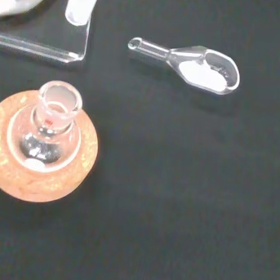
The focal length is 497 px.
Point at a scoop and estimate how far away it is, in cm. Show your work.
Position in the image: (199, 64)
Edges: (128, 43), (239, 80)
Size in the image = √((239 − 128)² + (80 − 43)²) = 117 px
Physical size ≈ 10.8 cm
Distance from the camera = focal length × physical size ÷ size in the image = 497 × 10.8 ÷ 117 = 45.9 cm
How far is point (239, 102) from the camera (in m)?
0.48
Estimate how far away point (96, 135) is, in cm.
40.8
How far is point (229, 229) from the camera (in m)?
0.43
